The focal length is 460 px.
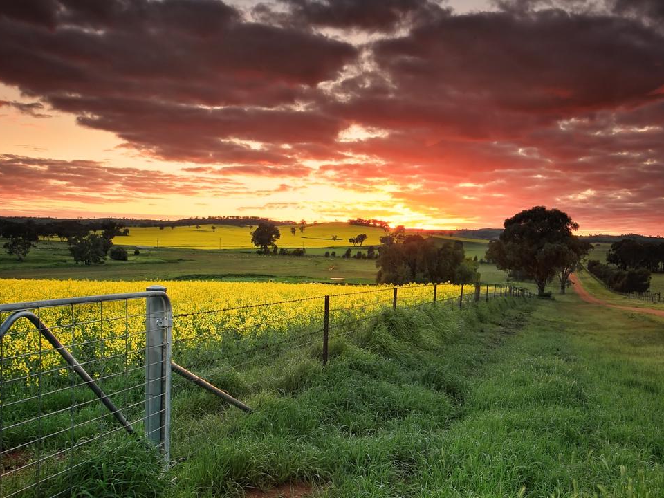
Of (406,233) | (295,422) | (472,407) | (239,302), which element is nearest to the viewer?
(295,422)

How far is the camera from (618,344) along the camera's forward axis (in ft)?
52.0

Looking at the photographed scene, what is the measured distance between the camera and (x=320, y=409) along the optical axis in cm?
643

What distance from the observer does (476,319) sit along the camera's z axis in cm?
1810

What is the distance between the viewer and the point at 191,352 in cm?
1077

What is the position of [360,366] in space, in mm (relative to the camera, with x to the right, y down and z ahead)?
(539, 2159, 8357)

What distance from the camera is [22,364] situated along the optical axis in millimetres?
8655

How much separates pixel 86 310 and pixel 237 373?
13.6m

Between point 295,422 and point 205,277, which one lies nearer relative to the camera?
point 295,422

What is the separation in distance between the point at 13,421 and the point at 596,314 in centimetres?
3749

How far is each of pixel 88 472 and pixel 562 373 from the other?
9374 mm

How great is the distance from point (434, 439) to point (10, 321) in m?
4.64

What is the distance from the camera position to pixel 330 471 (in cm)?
489

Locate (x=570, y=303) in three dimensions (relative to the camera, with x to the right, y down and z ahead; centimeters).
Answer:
(2534, 585, 4693)

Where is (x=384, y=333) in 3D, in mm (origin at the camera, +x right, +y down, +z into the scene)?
(1189, 1913, 10207)

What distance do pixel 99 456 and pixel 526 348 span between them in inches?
488

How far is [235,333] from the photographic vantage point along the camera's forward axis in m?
13.1

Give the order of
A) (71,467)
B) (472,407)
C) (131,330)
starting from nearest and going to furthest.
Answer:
(71,467) → (472,407) → (131,330)

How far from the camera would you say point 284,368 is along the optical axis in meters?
7.67

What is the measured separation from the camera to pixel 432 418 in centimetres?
663

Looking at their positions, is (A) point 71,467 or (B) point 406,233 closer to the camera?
(A) point 71,467

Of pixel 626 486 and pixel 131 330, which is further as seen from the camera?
pixel 131 330

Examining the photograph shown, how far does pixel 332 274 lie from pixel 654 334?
6094cm
